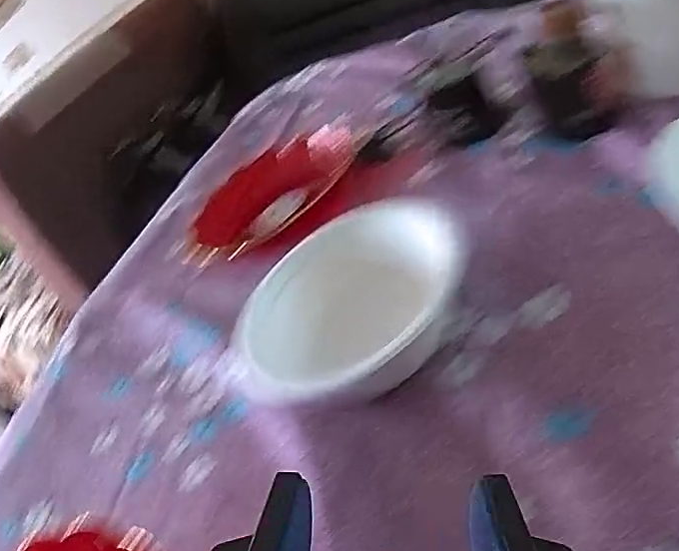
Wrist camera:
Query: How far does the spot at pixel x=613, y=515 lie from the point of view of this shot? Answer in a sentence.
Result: From the viewpoint of this photo, the spot at pixel x=613, y=515 is 205 mm away.
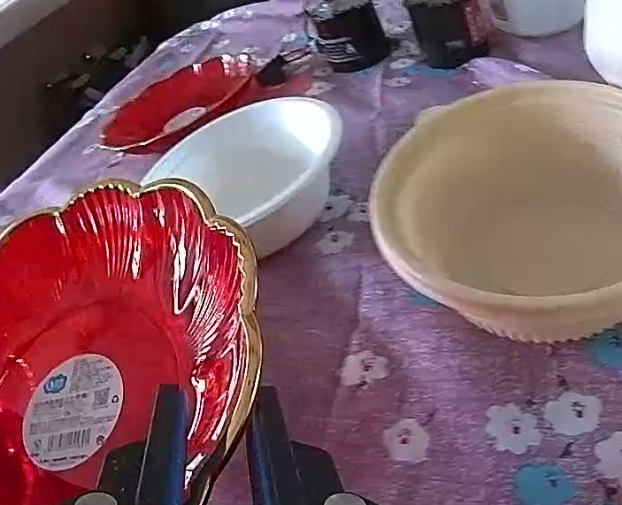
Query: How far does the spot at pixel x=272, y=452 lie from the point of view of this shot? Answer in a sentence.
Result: From the viewpoint of this photo, the spot at pixel x=272, y=452 is 95 mm away.
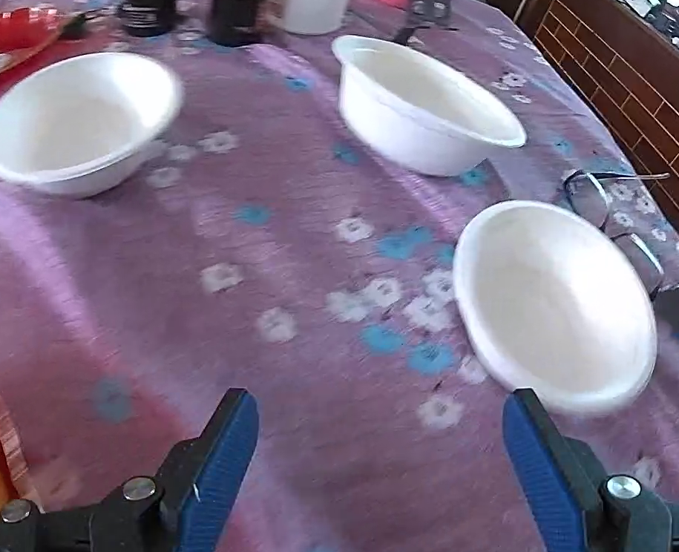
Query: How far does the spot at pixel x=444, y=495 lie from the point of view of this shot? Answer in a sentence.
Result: From the viewpoint of this photo, the spot at pixel x=444, y=495 is 192 mm away.
